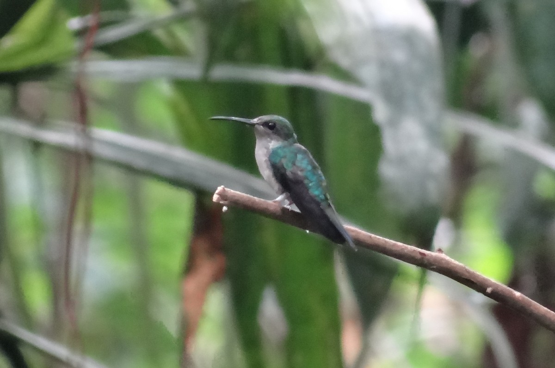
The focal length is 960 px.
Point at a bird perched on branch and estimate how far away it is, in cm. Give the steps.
Pixel: (293, 174)
Endpoints: (255, 119), (354, 249)
Apparent span = √((354 − 255)² + (249 − 119)²) = 163 px
Physical span ≈ 7.2 cm
Depth = focal length × physical span / apparent span = 960 × 7.2 / 163 = 42.4 cm
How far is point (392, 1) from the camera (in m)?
0.485
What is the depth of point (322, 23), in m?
0.513
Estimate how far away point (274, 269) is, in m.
0.561
